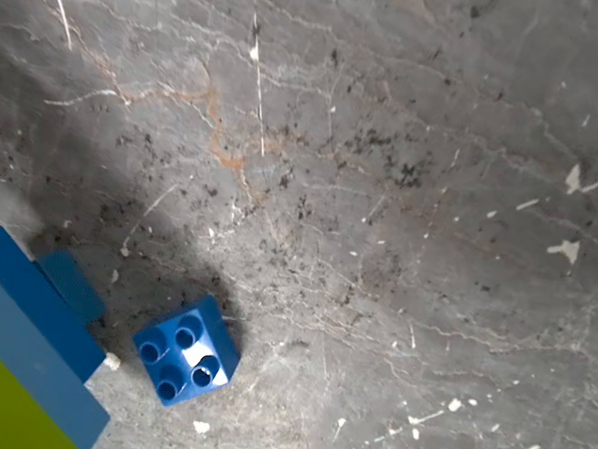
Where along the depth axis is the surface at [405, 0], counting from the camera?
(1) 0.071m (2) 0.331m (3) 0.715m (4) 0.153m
(4) 0.153m
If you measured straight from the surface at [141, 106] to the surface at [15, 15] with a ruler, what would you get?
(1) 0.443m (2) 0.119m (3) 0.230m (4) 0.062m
(4) 0.062m
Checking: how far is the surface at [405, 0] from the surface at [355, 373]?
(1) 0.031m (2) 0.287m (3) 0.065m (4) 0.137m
(4) 0.137m
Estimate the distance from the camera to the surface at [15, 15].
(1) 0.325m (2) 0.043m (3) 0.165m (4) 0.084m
(3) 0.165m
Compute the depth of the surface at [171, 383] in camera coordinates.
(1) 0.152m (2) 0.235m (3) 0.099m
(1) 0.152m
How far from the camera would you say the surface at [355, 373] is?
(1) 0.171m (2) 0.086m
(1) 0.171m
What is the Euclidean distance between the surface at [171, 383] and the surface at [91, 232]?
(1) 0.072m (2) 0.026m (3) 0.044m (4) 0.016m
(1) 0.072m
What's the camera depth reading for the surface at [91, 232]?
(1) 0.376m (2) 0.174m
(2) 0.174m
